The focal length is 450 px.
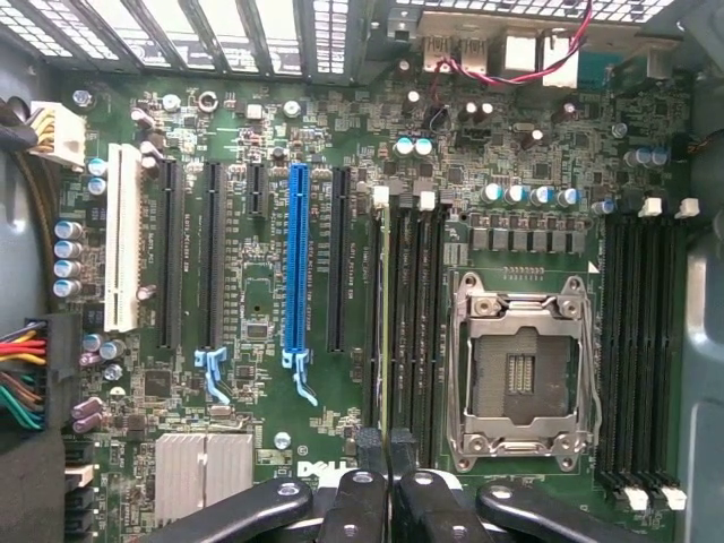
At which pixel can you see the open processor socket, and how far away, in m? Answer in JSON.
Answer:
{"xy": [523, 373], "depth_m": 0.229}

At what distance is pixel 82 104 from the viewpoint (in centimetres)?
21.1

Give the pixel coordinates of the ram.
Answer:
(385, 317)

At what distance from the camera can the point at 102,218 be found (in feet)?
0.70

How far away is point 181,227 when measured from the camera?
0.21 meters

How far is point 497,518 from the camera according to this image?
0.285ft

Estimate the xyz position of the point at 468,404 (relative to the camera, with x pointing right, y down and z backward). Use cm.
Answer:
(5.5, 6.5, -22.6)

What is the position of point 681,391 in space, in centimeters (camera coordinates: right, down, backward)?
(17.3, 6.2, -23.7)

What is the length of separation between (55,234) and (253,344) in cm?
10.7

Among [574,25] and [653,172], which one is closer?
[574,25]

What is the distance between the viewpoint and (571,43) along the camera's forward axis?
0.20 m

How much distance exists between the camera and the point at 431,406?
0.22 metres

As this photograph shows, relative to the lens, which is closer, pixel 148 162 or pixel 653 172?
pixel 148 162

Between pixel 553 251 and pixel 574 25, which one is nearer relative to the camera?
pixel 574 25

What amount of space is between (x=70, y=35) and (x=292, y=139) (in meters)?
0.10

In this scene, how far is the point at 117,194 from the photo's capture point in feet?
0.66

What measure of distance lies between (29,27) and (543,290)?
25.6cm

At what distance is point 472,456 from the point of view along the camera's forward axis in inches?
8.84

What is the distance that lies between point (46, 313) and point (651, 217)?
0.980 ft
